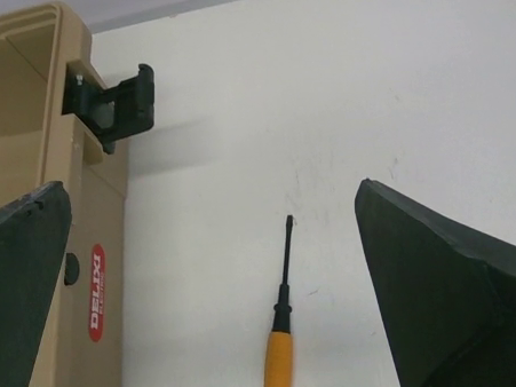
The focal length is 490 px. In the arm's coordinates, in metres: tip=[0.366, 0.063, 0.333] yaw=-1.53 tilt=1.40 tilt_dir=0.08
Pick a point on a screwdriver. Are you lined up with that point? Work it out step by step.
Screwdriver: pixel (279, 340)
Where the gripper would land, going straight down: (310, 328)
Gap right in the picture: about -0.023 m
Gap up in the picture: about -0.011 m
Picture right, in the arm's axes = (cos(yaw), sin(yaw)) = (cos(-1.53), sin(-1.53)) = (0.041, -0.999)
Picture up, in the arm's axes = (-sin(yaw), cos(yaw)) = (0.999, 0.041)
Move = gap right * picture right + gap up * picture up = -0.023 * (0.041, -0.999) + (-0.011) * (0.999, 0.041) = (-0.012, 0.023) m
Goal = tip + move = (0.366, 0.063) + (-0.012, 0.023) = (0.354, 0.086) m
Length of the move = sqrt((-0.012)^2 + 0.023^2) = 0.026 m
Lined up (within 0.02 m)? 0.026 >= 0.02, so no
